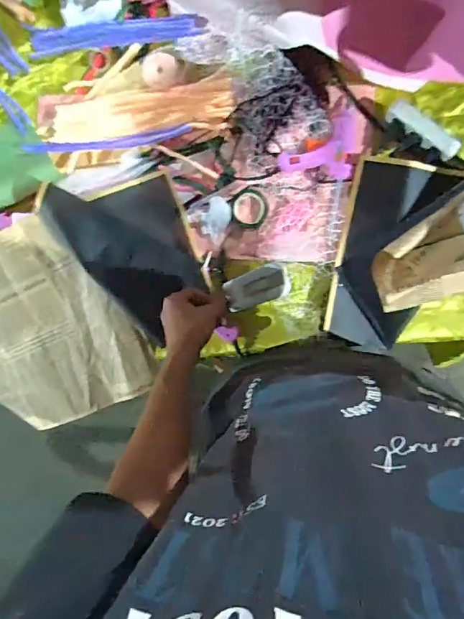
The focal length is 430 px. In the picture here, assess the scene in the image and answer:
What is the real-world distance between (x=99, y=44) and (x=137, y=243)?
13.18 inches

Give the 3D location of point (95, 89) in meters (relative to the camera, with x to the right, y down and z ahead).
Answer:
(-0.234, -0.377, 0.736)

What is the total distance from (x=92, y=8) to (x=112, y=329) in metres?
0.526

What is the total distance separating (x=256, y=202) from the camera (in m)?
0.704

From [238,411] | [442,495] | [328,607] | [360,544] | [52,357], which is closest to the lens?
[328,607]

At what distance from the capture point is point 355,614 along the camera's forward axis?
0.199m

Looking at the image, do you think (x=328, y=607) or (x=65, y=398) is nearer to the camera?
(x=328, y=607)

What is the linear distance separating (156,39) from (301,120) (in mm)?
275

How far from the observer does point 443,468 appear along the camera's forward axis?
307 millimetres

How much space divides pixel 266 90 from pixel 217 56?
11.8 cm

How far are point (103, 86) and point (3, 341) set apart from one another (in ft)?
1.563

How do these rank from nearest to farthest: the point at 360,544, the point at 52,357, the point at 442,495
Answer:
the point at 360,544
the point at 442,495
the point at 52,357

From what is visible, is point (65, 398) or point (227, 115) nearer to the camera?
point (227, 115)

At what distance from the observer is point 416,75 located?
654 millimetres

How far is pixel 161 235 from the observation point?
69.6 cm

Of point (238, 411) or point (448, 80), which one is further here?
point (448, 80)

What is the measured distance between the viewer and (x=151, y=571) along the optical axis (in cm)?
24.9

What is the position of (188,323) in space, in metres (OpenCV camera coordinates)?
(-0.059, 0.019, 0.581)

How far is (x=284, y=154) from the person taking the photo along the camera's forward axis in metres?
0.658

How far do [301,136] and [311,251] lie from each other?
183 mm

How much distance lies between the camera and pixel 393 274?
17.34 inches

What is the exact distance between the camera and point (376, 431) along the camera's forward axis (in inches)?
13.39

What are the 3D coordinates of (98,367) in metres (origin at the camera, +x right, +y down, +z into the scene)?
(-0.235, 0.101, 0.755)
